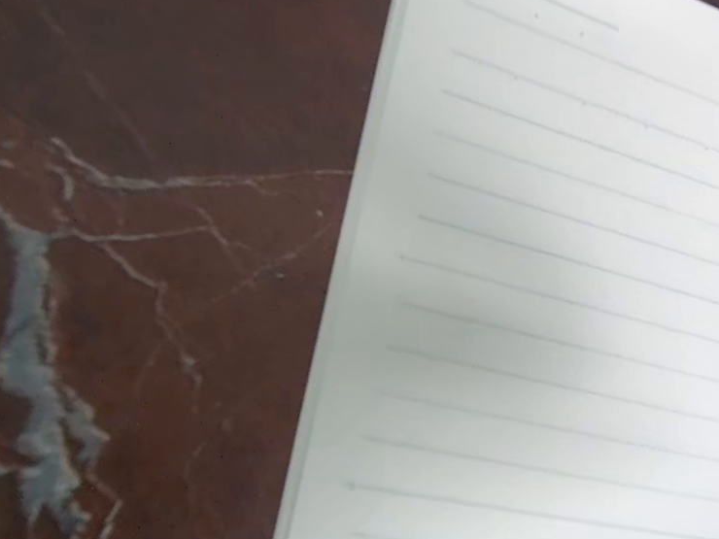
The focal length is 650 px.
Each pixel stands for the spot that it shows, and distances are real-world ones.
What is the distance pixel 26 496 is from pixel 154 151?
5.4cm

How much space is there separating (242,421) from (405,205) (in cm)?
4.7

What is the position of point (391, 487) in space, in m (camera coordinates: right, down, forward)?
(0.007, 0.039, 0.126)

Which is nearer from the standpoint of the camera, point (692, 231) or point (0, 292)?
point (0, 292)

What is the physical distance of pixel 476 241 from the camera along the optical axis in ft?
0.432

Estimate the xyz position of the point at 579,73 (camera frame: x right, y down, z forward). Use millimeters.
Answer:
(50, -41, 140)

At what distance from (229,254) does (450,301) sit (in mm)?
43

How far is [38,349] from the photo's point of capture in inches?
4.35

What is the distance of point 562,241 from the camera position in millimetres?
138

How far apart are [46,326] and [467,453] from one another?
0.253 feet

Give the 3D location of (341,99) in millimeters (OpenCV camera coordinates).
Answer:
(-2, -30, 125)

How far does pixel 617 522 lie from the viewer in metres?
0.141

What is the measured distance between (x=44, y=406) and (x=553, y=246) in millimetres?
97

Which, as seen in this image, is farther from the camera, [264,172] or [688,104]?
[688,104]

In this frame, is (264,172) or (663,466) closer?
(264,172)

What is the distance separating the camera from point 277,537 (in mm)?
120

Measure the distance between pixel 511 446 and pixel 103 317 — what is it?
0.080 m

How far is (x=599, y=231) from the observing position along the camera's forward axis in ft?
0.462

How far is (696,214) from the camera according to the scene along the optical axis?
14.9 cm

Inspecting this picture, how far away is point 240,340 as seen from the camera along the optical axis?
11.9cm

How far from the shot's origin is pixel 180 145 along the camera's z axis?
0.383 ft
